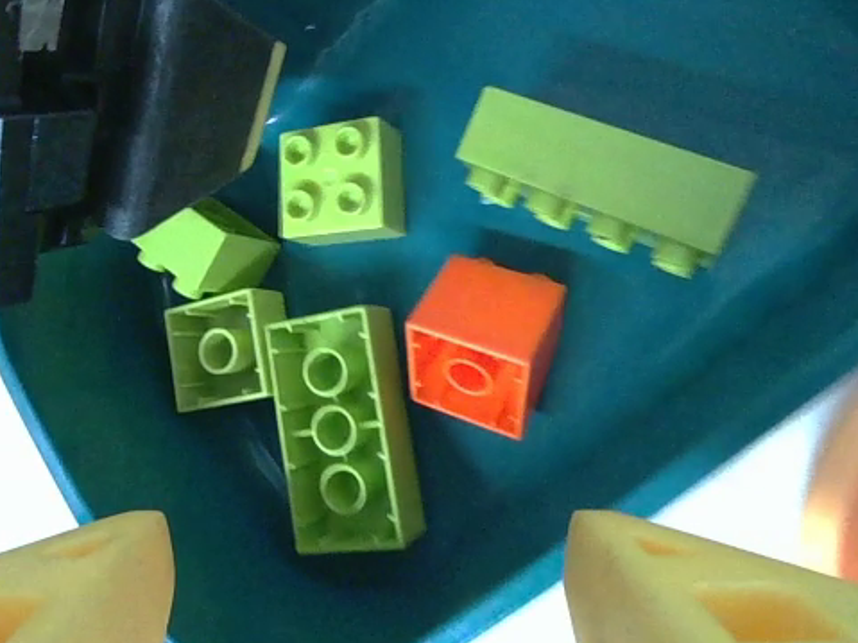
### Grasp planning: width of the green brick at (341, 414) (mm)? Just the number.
35

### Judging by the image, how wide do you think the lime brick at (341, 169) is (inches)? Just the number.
1.4

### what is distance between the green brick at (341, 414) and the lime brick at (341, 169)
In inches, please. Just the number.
2.7

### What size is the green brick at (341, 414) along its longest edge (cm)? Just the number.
6.3

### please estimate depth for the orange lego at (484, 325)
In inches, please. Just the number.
6.8

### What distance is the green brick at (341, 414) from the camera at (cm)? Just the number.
19.5

